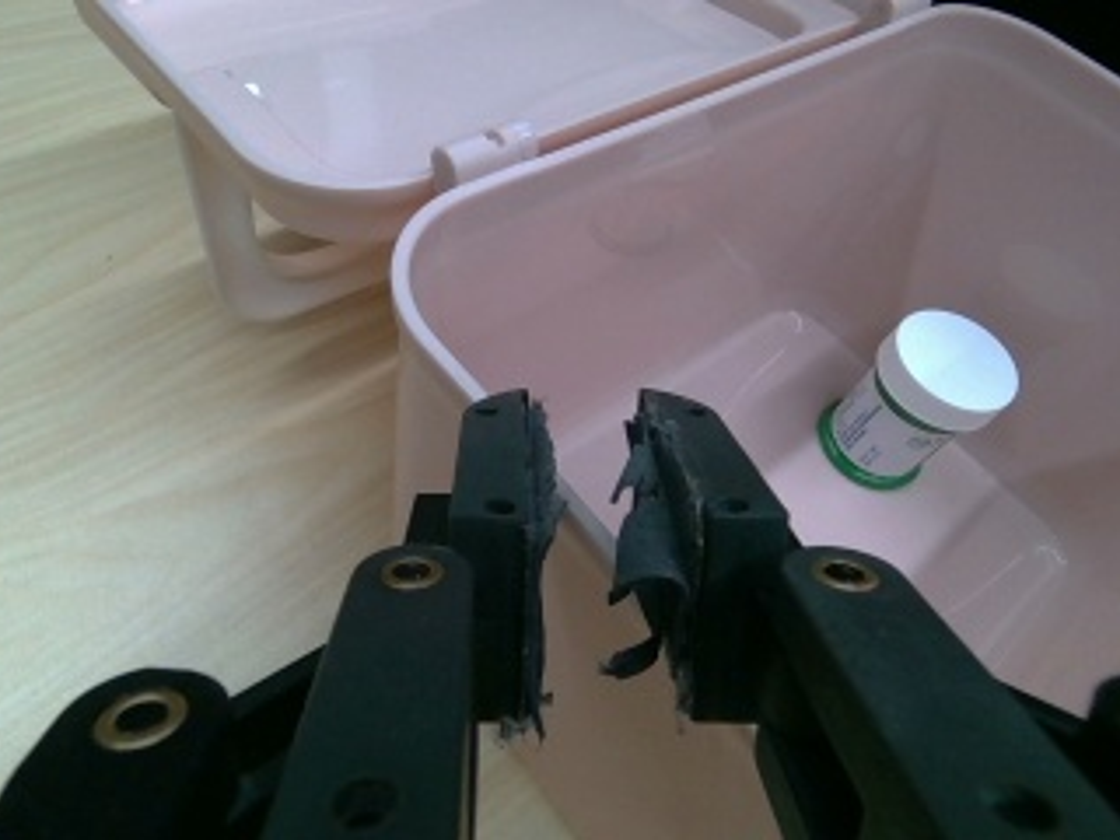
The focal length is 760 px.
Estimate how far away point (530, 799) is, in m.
0.200
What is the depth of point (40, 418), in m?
0.236
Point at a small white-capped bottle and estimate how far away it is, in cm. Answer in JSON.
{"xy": [936, 390], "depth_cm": 23.1}
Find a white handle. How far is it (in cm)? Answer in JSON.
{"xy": [281, 274], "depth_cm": 23.6}
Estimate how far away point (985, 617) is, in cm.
25.5
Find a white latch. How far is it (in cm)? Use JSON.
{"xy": [498, 148], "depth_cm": 14.1}
